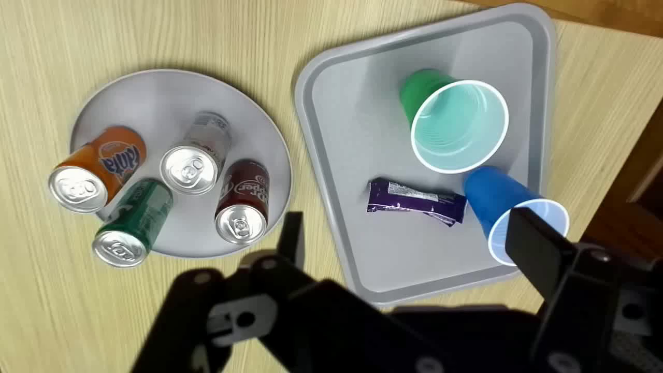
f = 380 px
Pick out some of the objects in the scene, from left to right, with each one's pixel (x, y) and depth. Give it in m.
orange soda can: [91, 176]; 0.364 m
green soda can: [130, 231]; 0.400 m
gray round plate: [160, 105]; 0.437 m
silver soda can: [194, 165]; 0.366 m
dark red soda can: [241, 215]; 0.398 m
gray rectangular tray: [354, 125]; 0.470 m
purple snack wrapper: [385, 195]; 0.496 m
green plastic cup: [457, 125]; 0.425 m
blue plastic cup: [491, 194]; 0.466 m

